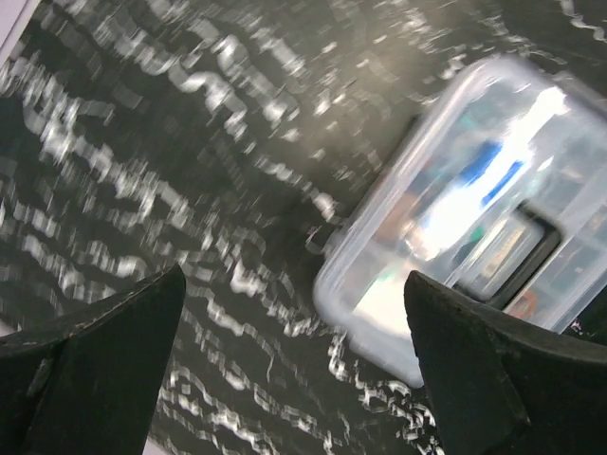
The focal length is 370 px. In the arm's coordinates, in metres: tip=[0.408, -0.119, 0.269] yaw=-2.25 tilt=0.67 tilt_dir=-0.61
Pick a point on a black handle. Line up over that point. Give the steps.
Black handle: at (551, 241)
Spot straight below the gripper: (310, 200)
Offset right in the image ≈ 0.172 m
Offset up in the image ≈ -0.010 m
Image right, in the arm's axes = (cos(yaw), sin(yaw)) = (cos(-2.25), sin(-2.25)) = (-0.628, -0.778)
Image up, in the arm's axes = (-sin(yaw), cos(yaw)) = (0.778, -0.628)
Move = offset right · image right + offset up · image up = 0.172 · (-0.628, -0.778) + (-0.010) · (0.778, -0.628) = (-0.116, -0.128) m
Target = tip + move = (0.408, -0.119) + (-0.116, -0.128) = (0.292, -0.247) m
Length of the move = √((-0.116)² + (-0.128)²) = 0.173 m
Already lined up (within 0.02 m)? 0.173 ≥ 0.02, so no
